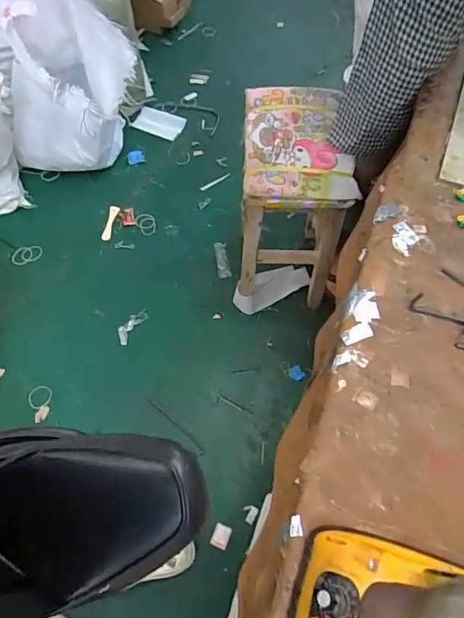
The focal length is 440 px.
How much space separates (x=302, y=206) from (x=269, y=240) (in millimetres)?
538

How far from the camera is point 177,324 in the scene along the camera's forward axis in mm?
1361

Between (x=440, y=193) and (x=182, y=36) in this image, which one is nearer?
(x=440, y=193)

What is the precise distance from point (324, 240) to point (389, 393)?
0.618m

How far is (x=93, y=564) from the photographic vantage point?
0.806 ft

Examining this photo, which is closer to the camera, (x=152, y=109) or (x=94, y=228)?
(x=94, y=228)

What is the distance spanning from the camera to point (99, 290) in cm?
144.1

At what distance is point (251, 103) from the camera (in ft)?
3.503

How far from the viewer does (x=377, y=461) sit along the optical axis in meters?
0.525

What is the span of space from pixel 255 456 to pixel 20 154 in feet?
4.528

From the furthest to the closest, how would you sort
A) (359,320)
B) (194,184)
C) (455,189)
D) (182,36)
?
(182,36) > (194,184) > (455,189) > (359,320)

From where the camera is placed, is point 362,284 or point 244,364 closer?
point 362,284

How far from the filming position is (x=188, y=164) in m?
1.674

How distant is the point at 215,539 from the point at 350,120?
3.326 ft

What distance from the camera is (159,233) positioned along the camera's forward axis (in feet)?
5.020

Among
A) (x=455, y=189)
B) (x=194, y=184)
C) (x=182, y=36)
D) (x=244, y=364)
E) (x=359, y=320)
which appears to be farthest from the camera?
(x=182, y=36)

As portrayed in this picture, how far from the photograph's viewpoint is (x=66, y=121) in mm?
1475

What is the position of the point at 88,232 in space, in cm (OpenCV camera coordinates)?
(-50.1, -26.8, 152.3)

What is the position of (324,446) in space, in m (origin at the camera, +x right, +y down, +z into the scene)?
(0.111, 0.165, 0.533)

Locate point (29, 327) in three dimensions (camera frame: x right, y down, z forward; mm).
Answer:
(-641, 57, 1385)

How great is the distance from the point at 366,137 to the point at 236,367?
27.76 inches

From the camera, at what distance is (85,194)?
1652 millimetres

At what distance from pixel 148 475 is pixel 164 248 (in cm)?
129.8
